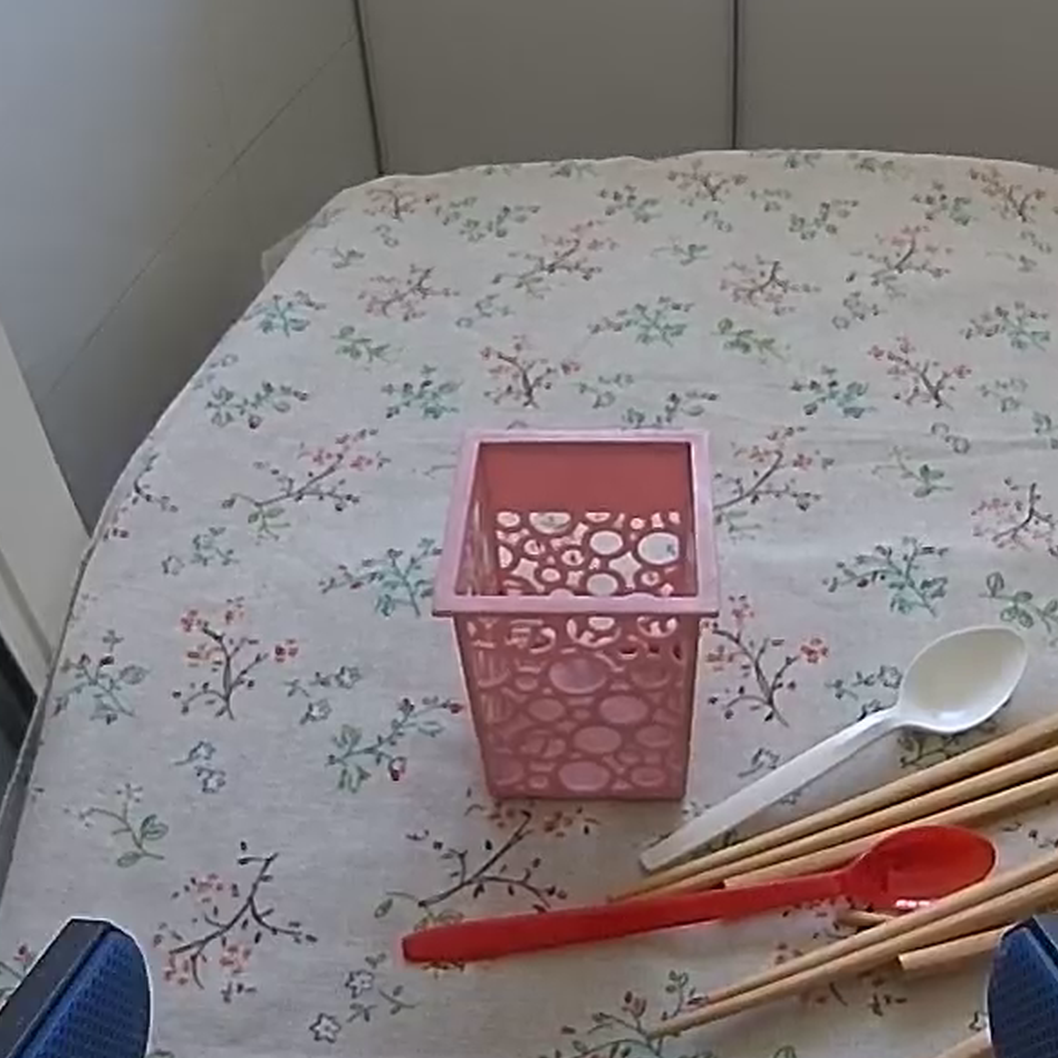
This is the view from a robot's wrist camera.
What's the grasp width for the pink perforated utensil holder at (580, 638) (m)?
0.072m
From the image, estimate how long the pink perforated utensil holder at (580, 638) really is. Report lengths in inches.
4.8in
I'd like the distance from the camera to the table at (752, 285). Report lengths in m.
0.595m
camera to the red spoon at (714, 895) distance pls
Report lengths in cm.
34.0cm
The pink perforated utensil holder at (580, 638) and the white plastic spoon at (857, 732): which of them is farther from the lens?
The white plastic spoon
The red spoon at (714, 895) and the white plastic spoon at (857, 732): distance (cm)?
7.9cm
